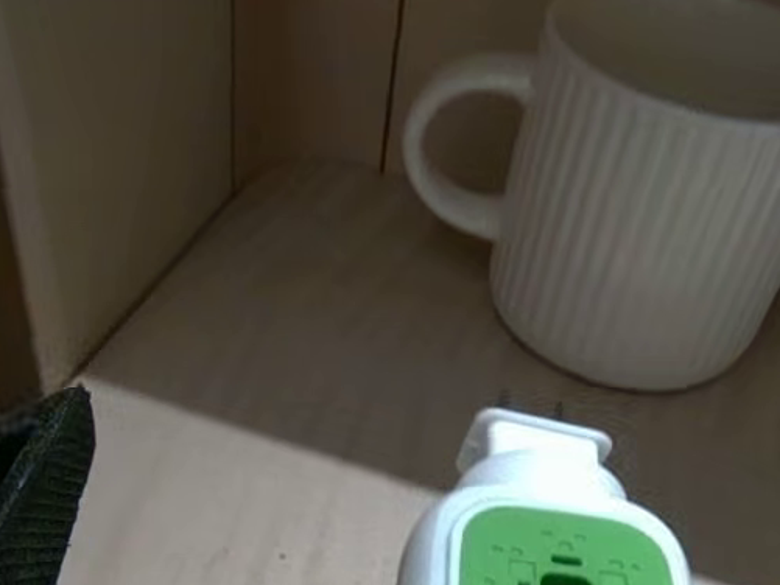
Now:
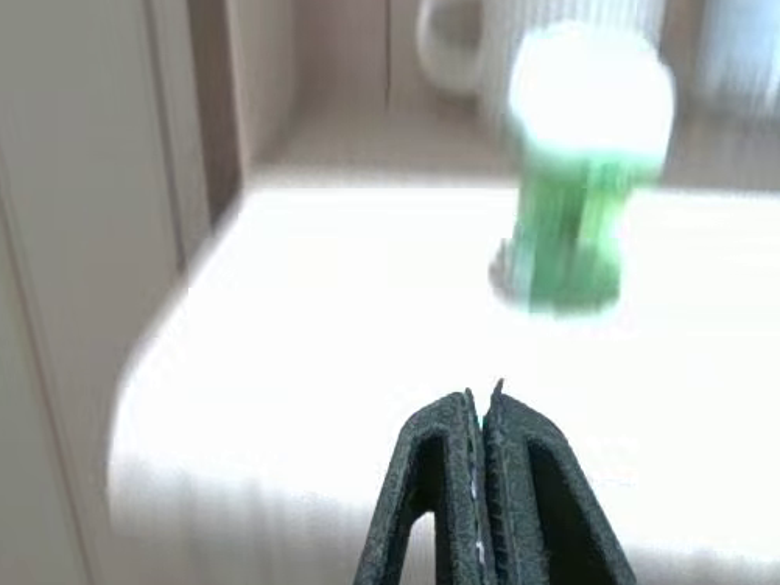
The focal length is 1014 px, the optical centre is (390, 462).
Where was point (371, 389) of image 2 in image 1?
out of view
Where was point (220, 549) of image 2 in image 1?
out of view
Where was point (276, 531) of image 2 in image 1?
out of view
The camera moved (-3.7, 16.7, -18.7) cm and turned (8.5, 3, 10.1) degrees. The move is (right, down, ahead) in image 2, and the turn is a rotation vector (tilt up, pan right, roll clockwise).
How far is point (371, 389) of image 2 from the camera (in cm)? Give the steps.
Match in image 1: out of view, so can't triangulate
Depth by eye ≈ 32.3 cm
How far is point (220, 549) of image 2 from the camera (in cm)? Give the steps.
Match in image 1: out of view, so can't triangulate
Depth by eye ≈ 32.0 cm
